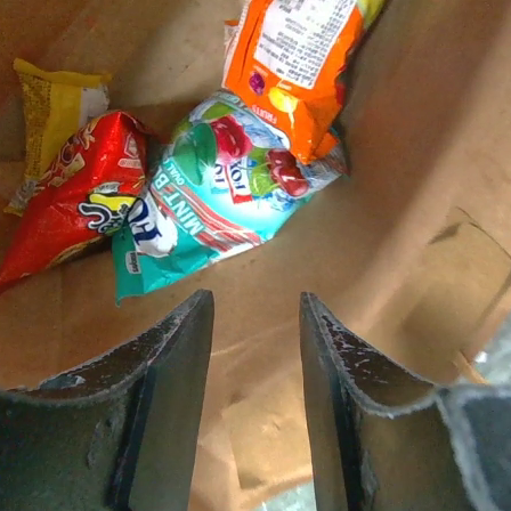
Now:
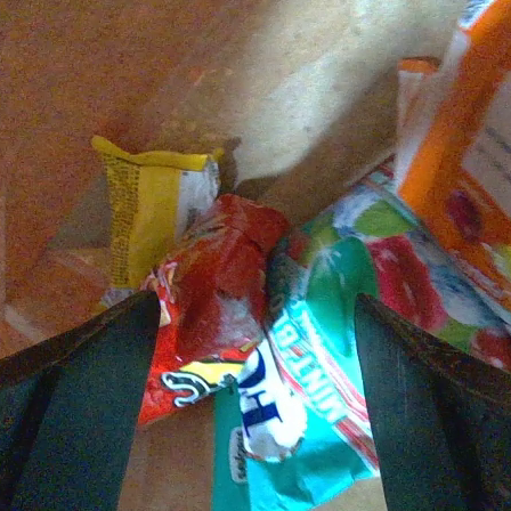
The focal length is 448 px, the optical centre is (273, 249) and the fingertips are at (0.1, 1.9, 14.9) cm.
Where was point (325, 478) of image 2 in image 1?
[190, 260]
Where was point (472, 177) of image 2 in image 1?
[258, 61]
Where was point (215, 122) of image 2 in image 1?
[105, 61]
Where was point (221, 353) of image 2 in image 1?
[118, 187]
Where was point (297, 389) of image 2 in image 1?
[170, 213]
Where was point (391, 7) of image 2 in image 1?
out of view
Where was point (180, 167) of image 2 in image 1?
[81, 84]
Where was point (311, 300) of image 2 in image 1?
[176, 156]
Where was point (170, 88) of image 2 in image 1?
[73, 31]
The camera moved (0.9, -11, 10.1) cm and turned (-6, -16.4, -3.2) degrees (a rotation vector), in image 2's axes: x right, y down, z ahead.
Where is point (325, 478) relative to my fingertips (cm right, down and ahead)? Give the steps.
In image 1: (190, 260)
Lens distortion: small
With the camera's turn undone = (190, 260) rotated by (6, 16.4, 3.2) degrees = (320, 212)
Disparity in y = 212 − 478 = -266 px
Pixels from centre = 212 − 249 = -37 px
Depth = (focal length × move down − pixels from centre × move ahead) / disparity = (448 × (-11) − (-37) × 10.1) / (-266) = (-4928 − (-373.7)) / (-266) = -4554.3 / (-266) = 17.1 cm
Right of the camera = (x − centre x) × depth / focal length = (325 − 273) × 17.1 / 448 = 2.0 cm
Down from the camera = (y − centre y) × depth / focal length = (478 − 249) × 17.1 / 448 = 8.7 cm
Offset = (right, down, depth) − fingertips = (2.0, 8.7, 17.1) − (0.1, 1.9, 14.9) = (1.9, 6.8, 2.2) cm
Is that point where the fingertips would close? no
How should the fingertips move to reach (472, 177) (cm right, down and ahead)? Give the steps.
In image 1: (258, 61)
Lens distortion: small
With the camera's turn undone = (258, 61) rotated by (6, 16.4, 3.2) degrees = (405, -2)
Disparity in y = -2 − 177 = -179 px
Pixels from centre = -2 − 249 = -251 px
Depth = (focal length × move down − pixels from centre × move ahead) / disparity = (448 × (-11) − (-251) × 10.1) / (-179) = (-4928 − (-2535.1)) / (-179) = -2392.9 / (-179) = 13.4 cm
Right of the camera = (x − centre x) × depth / focal length = (472 − 273) × 13.4 / 448 = 6.0 cm
Down from the camera = (y − centre y) × depth / focal length = (177 − 249) × 13.4 / 448 = -2.2 cm
Offset = (right, down, depth) − fingertips = (6.0, -2.2, 13.4) − (0.1, 1.9, 14.9) = (5.9, -4.1, -1.5) cm
Is that point where the fingertips would close? no
